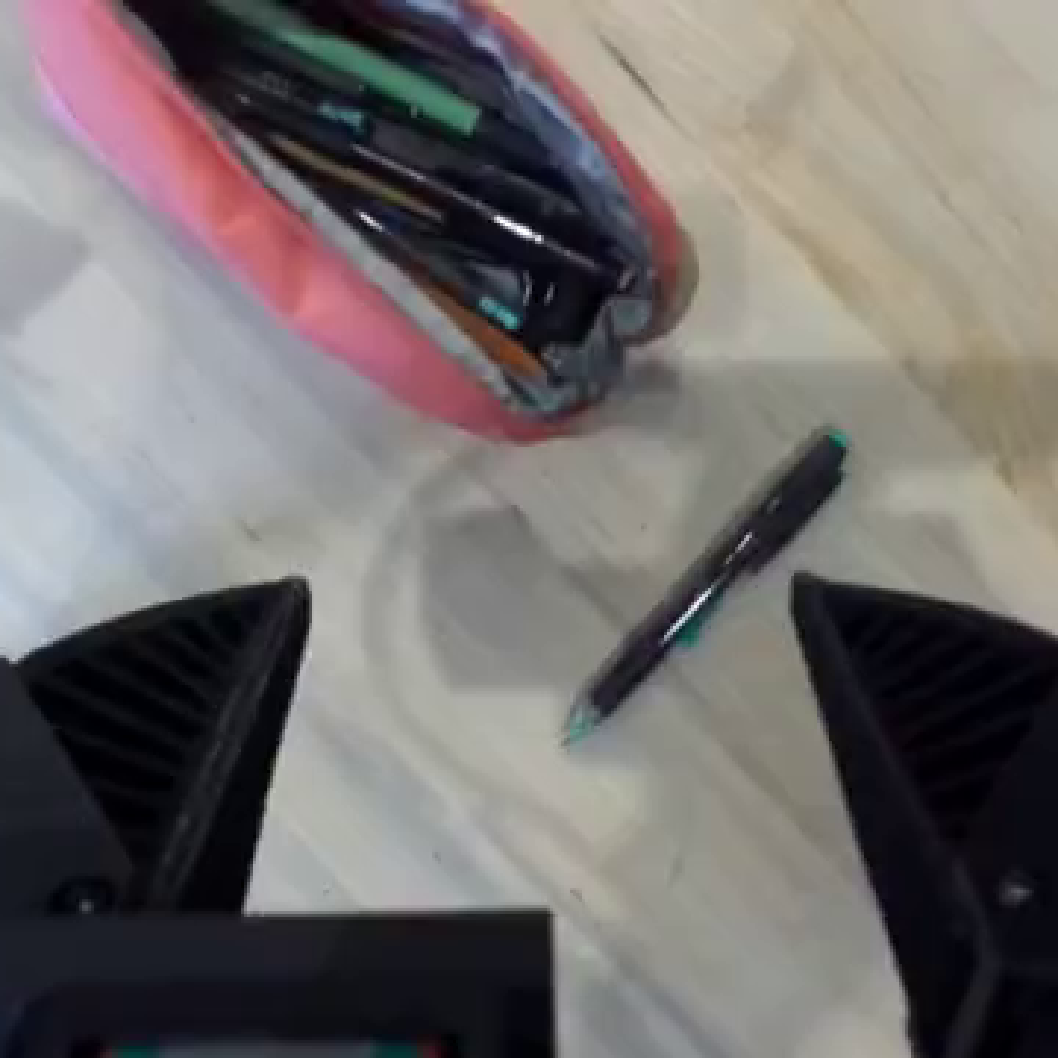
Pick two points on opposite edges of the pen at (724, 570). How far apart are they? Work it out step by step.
Real size ≈ 14.8 cm
Opposite edges: (565, 744), (845, 439)
Size in the image = √((845 − 565)² + (744 − 439)²) = 414 px
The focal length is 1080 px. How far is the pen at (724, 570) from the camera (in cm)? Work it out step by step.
Depth = focal length × real size ÷ size in the image = 1080 × 14.8 ÷ 414 = 38.6 cm
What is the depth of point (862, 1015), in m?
0.40
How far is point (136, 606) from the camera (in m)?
0.40
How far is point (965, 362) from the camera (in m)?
0.36
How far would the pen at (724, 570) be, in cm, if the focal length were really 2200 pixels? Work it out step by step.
Depth = focal length × real size ÷ size in the image = 2200 × 14.8 ÷ 414 = 78.6 cm
